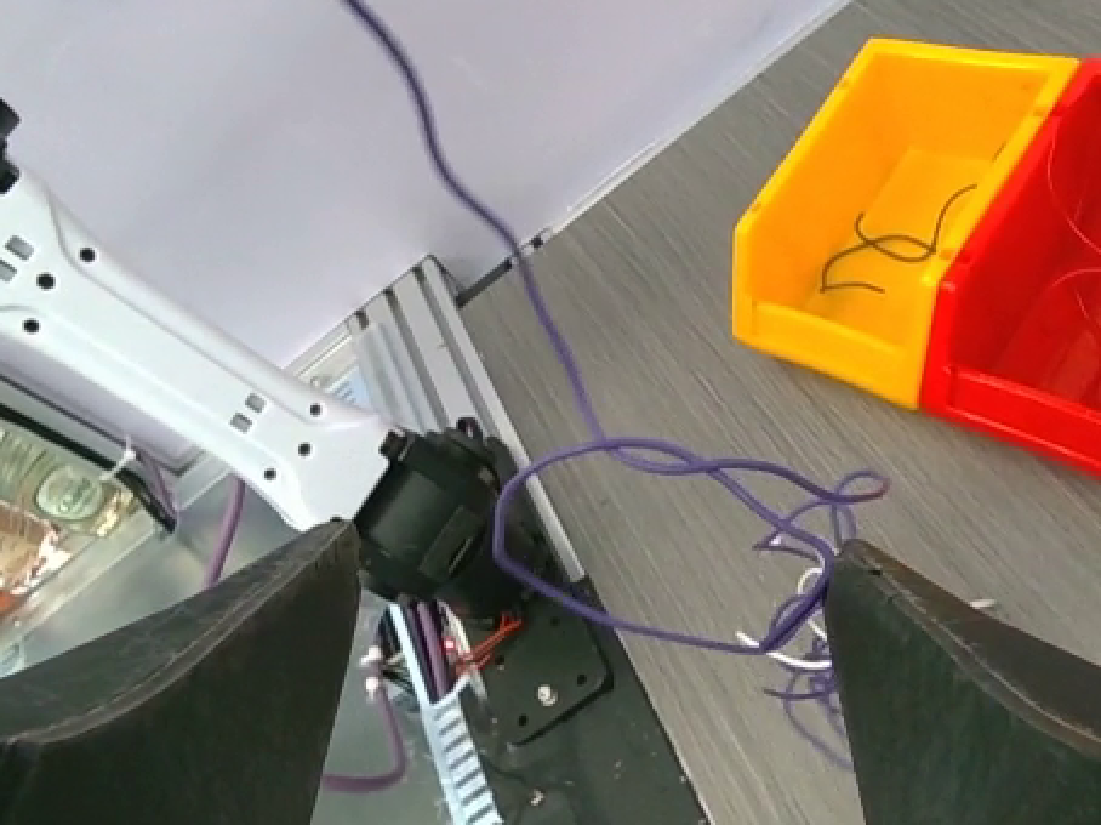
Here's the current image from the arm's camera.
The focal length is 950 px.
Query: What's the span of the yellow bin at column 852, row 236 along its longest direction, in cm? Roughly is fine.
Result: 18
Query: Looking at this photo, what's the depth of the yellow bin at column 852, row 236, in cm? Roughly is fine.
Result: 56
